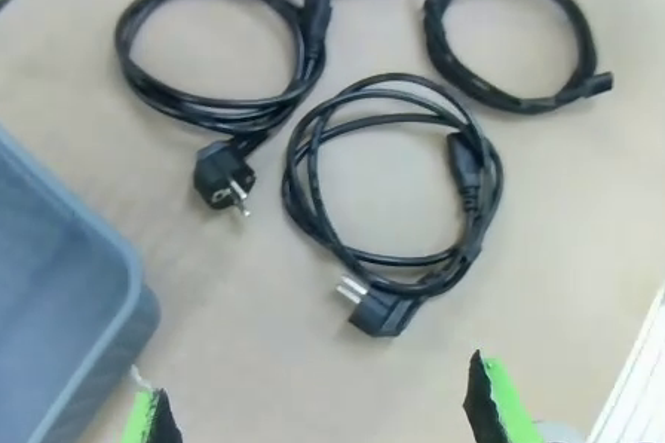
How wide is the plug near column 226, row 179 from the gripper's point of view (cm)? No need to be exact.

About 4 cm across.

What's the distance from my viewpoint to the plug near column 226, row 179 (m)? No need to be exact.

The plug near column 226, row 179 sits about 0.34 m away.

